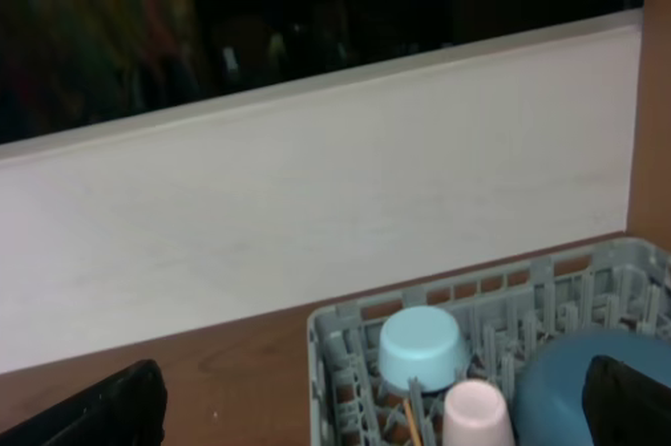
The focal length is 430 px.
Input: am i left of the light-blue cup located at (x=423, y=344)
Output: yes
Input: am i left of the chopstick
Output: yes
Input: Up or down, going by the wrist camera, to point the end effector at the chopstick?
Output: down
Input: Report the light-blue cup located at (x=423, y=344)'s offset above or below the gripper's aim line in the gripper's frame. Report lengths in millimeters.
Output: down 252 millimetres
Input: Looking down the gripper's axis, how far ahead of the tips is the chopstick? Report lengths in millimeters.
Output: 303 millimetres
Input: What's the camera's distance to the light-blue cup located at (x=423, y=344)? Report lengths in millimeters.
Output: 504 millimetres
